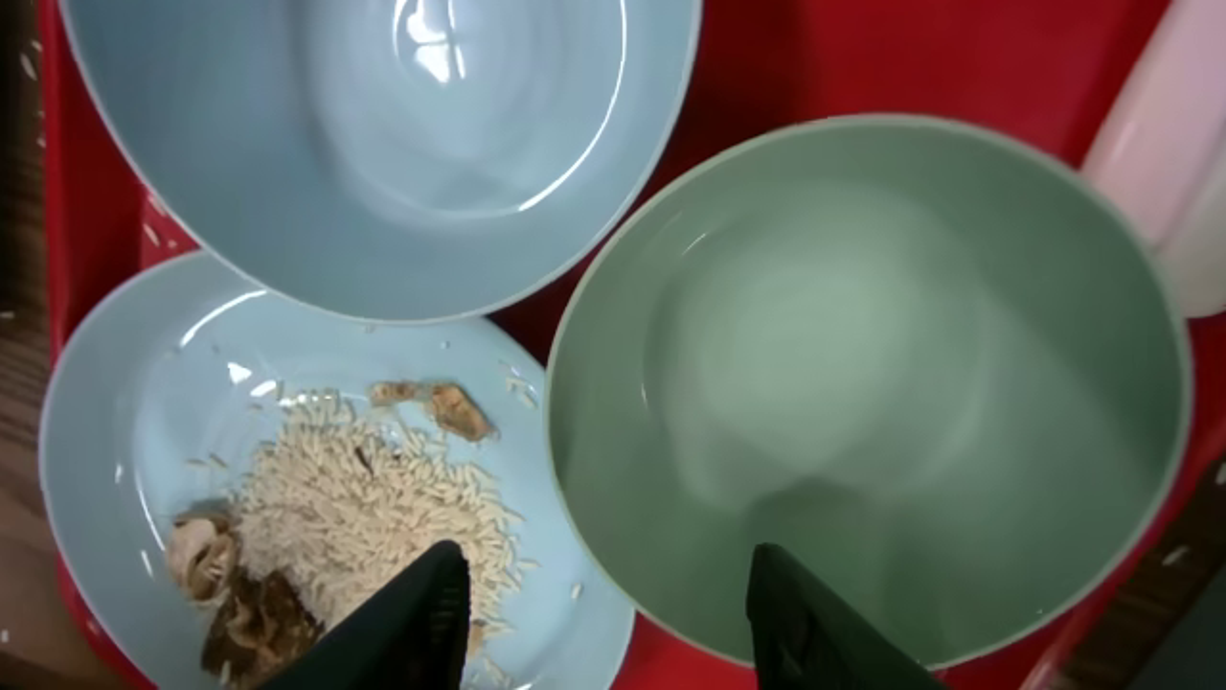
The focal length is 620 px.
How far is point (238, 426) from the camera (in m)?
0.194
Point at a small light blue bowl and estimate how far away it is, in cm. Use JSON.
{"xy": [385, 135], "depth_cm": 16.1}
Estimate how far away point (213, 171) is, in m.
0.136
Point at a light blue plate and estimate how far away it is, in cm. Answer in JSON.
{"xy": [115, 422], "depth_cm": 19.5}
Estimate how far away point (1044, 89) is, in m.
0.138
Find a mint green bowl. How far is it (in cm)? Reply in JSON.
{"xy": [862, 365], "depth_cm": 16.3}
